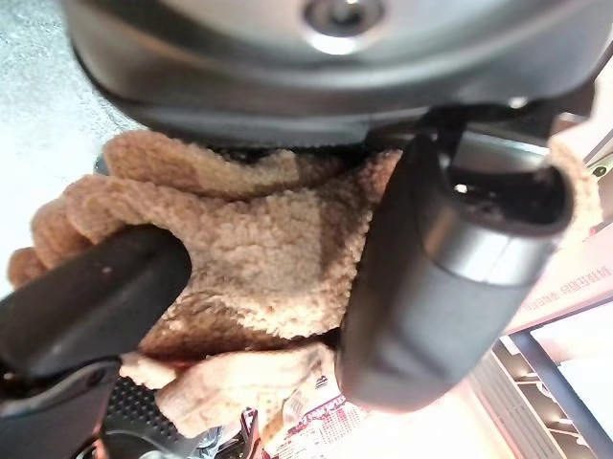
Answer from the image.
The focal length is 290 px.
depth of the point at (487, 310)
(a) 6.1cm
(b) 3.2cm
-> a
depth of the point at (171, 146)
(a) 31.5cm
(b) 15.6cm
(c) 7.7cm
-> c
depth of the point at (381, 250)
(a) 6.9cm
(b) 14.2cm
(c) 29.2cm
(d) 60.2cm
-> a
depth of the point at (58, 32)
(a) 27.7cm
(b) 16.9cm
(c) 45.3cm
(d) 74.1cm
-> c
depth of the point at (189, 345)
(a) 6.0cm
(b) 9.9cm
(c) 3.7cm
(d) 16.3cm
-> b
